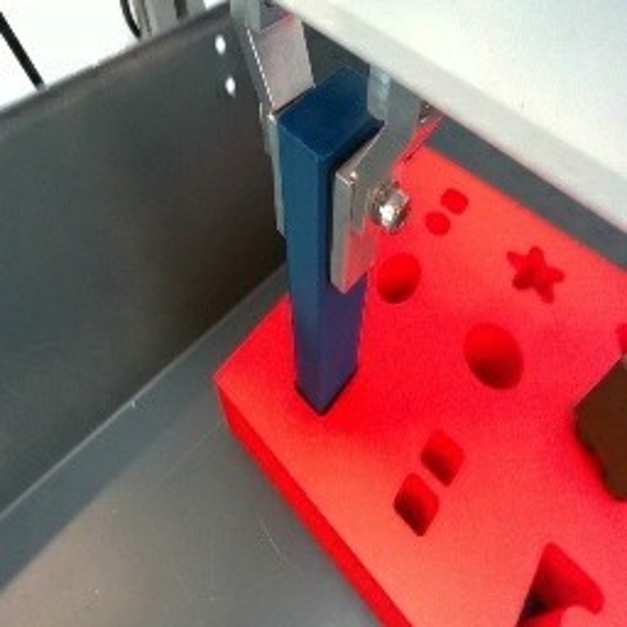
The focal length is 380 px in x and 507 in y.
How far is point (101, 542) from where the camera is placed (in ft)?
0.752

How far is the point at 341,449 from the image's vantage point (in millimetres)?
204

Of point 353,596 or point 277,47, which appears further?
point 353,596

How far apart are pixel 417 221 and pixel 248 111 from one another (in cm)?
13.5

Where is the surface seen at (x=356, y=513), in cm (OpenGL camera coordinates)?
(2.5, -7.5, -18.9)

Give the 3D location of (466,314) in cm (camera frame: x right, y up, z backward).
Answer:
(10.2, -0.1, -24.4)

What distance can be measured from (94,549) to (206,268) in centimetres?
15.2

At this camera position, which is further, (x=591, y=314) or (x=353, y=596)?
(x=591, y=314)

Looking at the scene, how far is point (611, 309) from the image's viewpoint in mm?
245

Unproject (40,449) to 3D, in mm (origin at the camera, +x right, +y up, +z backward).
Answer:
(-168, -65, -239)

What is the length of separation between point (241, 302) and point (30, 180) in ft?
0.502

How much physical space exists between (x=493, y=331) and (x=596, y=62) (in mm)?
202

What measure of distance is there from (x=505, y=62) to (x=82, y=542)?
0.273 meters

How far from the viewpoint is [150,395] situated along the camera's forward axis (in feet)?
0.898

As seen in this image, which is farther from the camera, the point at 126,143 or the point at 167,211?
the point at 167,211

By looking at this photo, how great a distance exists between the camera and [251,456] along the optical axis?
0.253 m

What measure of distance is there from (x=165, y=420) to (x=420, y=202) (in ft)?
0.728

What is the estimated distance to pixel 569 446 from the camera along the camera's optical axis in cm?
20.4

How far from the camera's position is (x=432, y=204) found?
0.291m

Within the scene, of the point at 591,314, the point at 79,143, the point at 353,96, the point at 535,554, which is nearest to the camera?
the point at 353,96

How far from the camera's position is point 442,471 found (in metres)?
0.222

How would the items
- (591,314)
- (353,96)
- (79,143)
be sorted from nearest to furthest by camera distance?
(353,96), (79,143), (591,314)

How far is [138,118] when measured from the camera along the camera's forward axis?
220 mm
